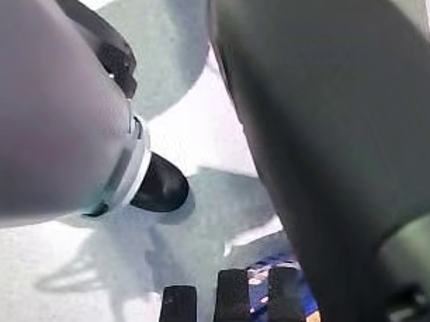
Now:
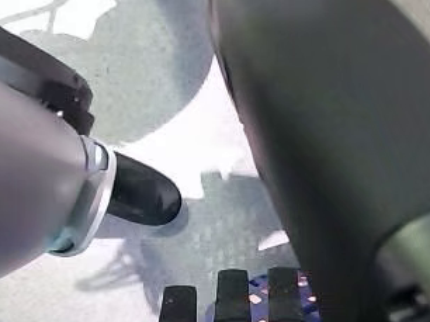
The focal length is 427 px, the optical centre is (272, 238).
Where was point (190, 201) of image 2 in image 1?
[197, 187]
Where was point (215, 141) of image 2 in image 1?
[222, 129]
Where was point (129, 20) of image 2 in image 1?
[140, 10]
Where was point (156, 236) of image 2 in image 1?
[164, 221]
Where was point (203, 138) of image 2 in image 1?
[209, 126]
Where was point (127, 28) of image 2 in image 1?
[137, 19]
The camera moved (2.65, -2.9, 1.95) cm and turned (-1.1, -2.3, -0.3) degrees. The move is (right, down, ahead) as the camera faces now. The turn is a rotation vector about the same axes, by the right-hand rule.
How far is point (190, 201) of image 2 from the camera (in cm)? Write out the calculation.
Match in image 1: (197, 187)
Lens distortion: small
Corrected for the turn = (197, 187) rotated by (1.1, 2.3, 0.3) degrees = (215, 179)
Parallax in x = 215 - 190 = 25 px
Pixels from centre = 215 - 272 = -57 px
Depth = (focal length × move right - pixels from centre × move ahead) / parallax = (427 × 2.65 - (-57) × 1.95) / 25 = (1131.55 - (-111.15)) / 25 = 1242.7 / 25 = 49.7 cm
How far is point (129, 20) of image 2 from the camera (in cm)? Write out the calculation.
Match in image 1: (140, 10)
Lens distortion: small
Corrected for the turn = (140, 10) rotated by (1.1, 2.3, 0.3) degrees = (158, 1)
Parallax in x = 158 - 129 = 29 px
Pixels from centre = 158 - 272 = -114 px
Depth = (focal length × move right - pixels from centre × move ahead) / parallax = (427 × 2.65 - (-114) × 1.95) / 29 = (1131.55 - (-222.3)) / 29 = 1353.85 / 29 = 46.7 cm
